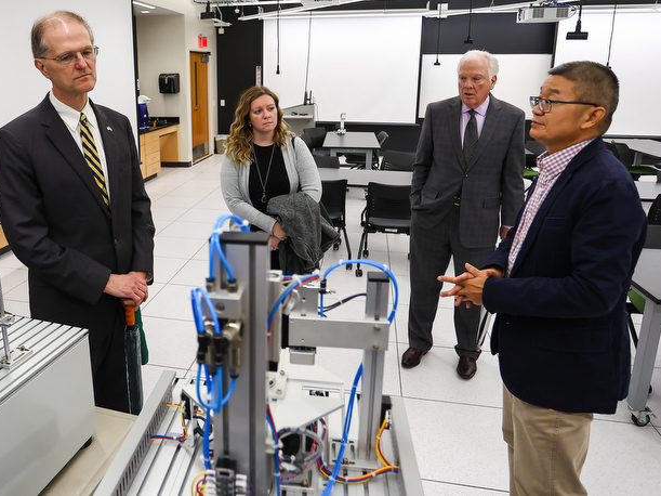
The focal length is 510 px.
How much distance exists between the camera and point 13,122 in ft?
5.37

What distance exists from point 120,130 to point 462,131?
5.51 ft

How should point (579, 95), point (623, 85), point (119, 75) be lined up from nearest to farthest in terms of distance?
point (579, 95)
point (119, 75)
point (623, 85)

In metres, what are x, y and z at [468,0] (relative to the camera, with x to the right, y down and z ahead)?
(2.64, -4.72, 9.84)

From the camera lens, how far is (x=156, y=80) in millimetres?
9165

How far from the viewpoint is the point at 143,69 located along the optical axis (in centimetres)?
921

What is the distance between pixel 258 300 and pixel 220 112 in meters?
11.2

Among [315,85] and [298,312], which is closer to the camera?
[298,312]

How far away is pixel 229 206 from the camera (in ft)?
8.25

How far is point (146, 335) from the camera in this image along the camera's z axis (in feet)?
10.7

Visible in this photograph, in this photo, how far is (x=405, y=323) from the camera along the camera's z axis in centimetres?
365

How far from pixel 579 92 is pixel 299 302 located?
0.99 metres

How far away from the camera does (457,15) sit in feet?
32.3

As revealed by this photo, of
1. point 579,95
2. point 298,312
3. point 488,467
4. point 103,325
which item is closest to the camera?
point 298,312

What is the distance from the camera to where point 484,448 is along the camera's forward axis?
239cm

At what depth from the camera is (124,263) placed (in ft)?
6.12

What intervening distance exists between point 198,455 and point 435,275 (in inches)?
81.1

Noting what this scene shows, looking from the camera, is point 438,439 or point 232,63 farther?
point 232,63

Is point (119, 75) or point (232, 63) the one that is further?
point (232, 63)

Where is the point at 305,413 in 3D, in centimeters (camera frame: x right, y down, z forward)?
(-5, 32, 98)

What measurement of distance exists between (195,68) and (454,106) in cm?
835

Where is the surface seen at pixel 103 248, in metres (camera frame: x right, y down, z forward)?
(-0.80, 0.00, 1.78)

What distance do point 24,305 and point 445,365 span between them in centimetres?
292
